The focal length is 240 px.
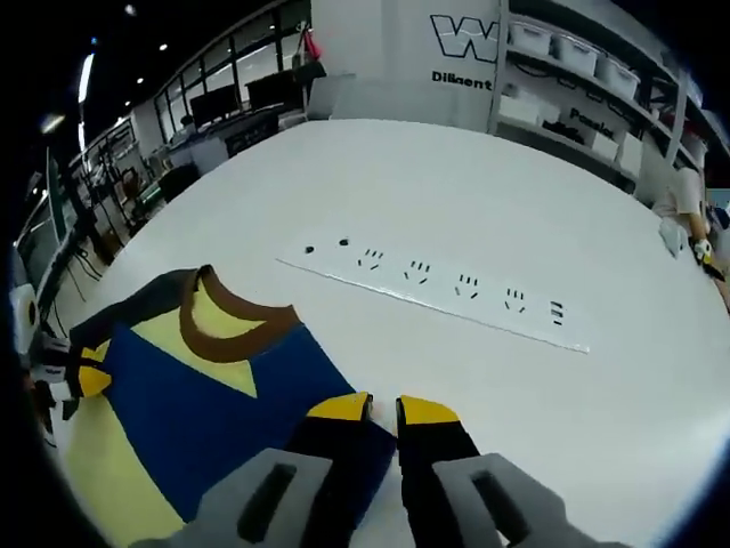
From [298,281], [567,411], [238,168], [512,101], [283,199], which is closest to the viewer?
[567,411]

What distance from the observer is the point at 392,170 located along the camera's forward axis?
1.089 feet

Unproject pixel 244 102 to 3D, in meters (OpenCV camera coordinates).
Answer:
(-2.009, -2.770, 2.395)

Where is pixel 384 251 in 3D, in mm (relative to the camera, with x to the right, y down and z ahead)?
(6, -31, 215)

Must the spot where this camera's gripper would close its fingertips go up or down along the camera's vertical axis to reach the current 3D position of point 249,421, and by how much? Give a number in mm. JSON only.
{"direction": "down", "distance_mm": 28}

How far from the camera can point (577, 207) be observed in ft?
0.923

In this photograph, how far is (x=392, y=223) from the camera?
0.243m

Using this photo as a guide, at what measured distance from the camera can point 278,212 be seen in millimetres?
273

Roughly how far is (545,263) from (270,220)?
309 mm

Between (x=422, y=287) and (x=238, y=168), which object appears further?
(x=238, y=168)

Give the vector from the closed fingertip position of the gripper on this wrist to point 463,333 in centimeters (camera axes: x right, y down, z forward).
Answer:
(4.8, -2.2, 3.1)

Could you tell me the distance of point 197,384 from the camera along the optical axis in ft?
0.425

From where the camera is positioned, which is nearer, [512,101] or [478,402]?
[478,402]

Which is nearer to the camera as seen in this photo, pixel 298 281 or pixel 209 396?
pixel 209 396

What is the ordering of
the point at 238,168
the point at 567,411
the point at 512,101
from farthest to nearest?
the point at 512,101 > the point at 238,168 > the point at 567,411

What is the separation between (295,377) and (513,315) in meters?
0.162

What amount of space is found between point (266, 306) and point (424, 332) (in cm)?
12.3

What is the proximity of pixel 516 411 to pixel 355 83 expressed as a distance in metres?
0.960

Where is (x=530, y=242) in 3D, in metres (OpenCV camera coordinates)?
(0.165, -0.047, 0.220)

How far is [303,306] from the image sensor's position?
0.180 meters

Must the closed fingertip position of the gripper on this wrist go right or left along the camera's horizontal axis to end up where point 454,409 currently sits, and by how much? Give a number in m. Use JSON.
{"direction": "right", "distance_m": 0.034}

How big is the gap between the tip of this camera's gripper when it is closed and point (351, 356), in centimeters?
3.9

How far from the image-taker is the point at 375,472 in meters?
0.096

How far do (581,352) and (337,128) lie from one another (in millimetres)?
710

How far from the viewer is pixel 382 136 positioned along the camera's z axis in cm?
47.2

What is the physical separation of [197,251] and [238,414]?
0.222 metres

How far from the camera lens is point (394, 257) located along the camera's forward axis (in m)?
0.210
